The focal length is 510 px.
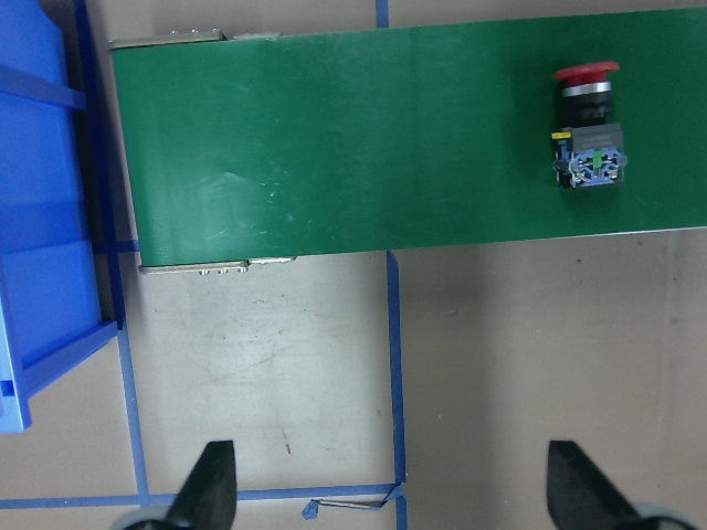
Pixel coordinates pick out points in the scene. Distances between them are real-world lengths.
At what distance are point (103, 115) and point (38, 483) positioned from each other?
0.341 metres

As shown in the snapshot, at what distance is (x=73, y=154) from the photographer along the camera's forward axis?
1.344 ft

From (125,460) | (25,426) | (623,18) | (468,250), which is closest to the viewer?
(25,426)

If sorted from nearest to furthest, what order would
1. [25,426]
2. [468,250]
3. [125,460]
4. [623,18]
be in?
[25,426] < [623,18] < [468,250] < [125,460]

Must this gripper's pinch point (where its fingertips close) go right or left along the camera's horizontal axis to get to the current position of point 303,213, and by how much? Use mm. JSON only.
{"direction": "left", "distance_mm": 50}

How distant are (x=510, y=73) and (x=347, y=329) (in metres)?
0.241

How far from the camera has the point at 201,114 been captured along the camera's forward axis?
0.352m

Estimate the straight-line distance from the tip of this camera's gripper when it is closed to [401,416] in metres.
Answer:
0.314

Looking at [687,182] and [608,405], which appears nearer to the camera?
[687,182]

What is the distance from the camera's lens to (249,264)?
0.371m

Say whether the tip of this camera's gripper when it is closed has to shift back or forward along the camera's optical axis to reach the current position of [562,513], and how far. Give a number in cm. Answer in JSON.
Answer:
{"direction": "back", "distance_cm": 2.6}

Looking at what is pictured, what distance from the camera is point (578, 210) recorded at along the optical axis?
0.362m

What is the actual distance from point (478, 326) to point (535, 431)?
4.45 inches

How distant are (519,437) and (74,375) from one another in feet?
1.327

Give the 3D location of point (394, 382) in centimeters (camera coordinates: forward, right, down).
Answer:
(45.8, 3.4, 10.3)

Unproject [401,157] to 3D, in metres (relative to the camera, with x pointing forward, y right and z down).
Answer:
(0.356, 0.031, -0.076)

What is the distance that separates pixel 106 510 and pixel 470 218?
0.426 m

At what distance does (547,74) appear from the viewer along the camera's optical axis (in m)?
0.349

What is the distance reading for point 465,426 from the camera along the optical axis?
1.524 feet

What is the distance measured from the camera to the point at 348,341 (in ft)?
1.481

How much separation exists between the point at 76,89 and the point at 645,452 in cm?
58.7

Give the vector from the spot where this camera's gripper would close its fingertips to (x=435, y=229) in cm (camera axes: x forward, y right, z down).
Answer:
(20.2, 4.4, -8.4)

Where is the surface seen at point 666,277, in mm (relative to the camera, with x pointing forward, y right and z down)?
(442, 268, 9)

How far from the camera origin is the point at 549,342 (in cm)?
45.1

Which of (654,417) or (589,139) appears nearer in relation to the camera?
(589,139)

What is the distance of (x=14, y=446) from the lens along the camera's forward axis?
0.467 meters
